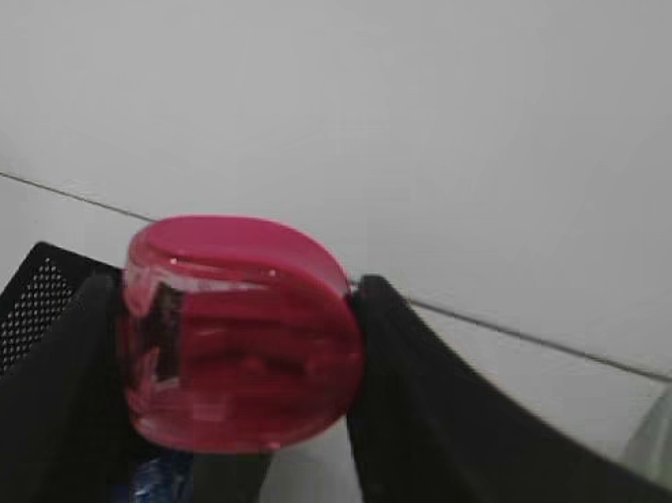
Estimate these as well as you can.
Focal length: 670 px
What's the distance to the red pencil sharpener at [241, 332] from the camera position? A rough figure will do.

Around 10 centimetres

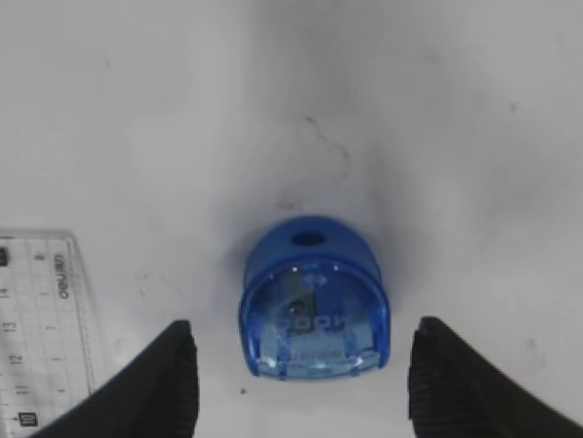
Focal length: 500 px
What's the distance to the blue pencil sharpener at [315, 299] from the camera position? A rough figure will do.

Around 11 centimetres

